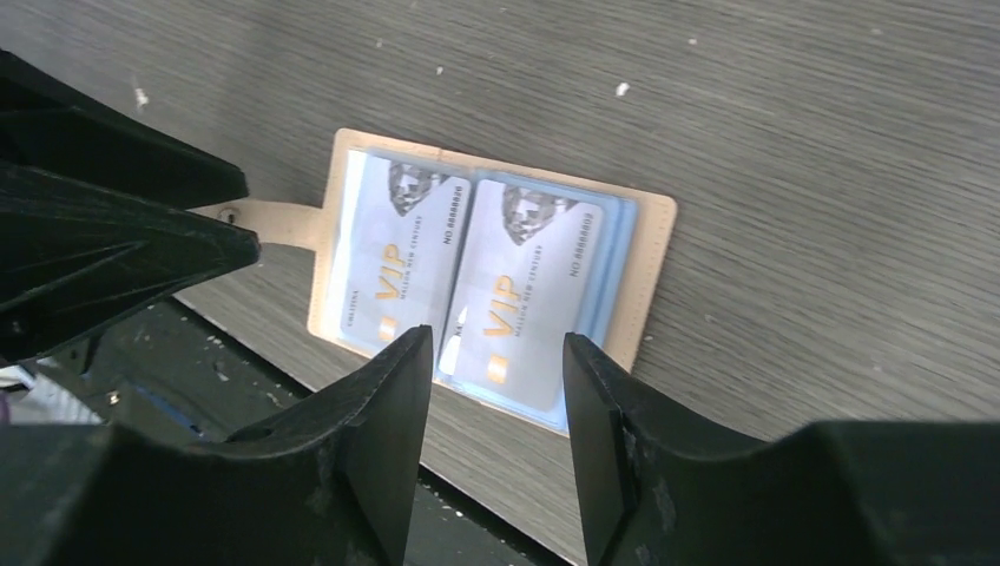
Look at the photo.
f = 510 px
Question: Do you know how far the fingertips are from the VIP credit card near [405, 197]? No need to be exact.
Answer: 0.10m

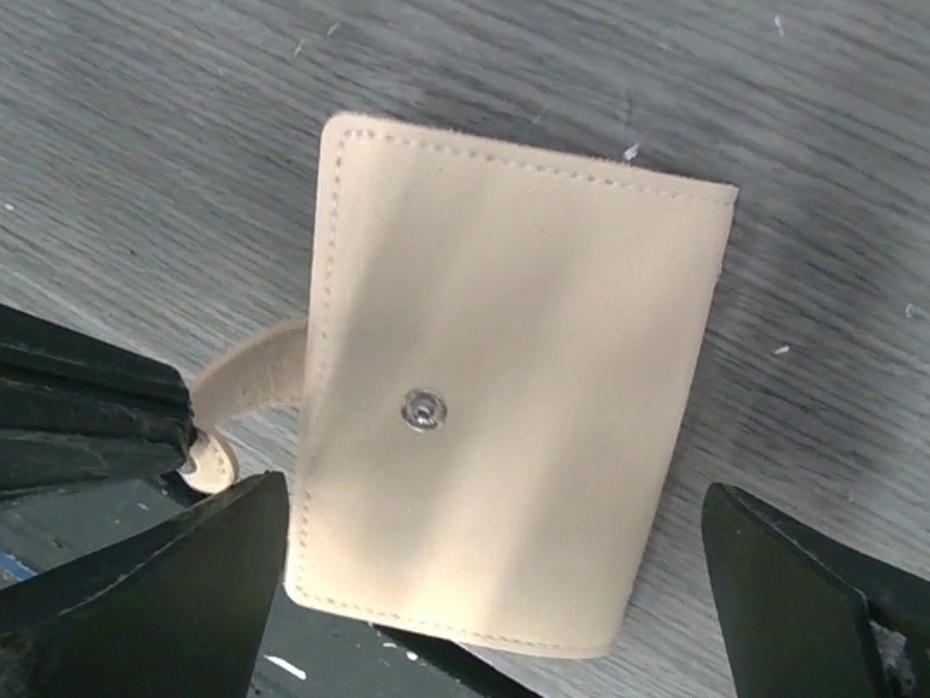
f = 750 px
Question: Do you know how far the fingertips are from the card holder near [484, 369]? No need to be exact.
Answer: 0.03m

